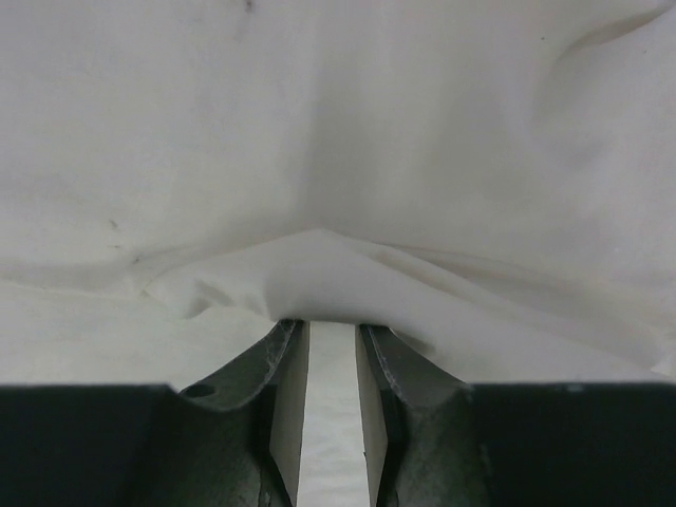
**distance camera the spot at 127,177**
0.133 m

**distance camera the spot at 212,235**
0.144 m

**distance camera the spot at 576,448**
0.031 m

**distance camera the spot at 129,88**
0.124 m

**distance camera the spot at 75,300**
0.145 m

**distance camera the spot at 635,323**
0.189 m

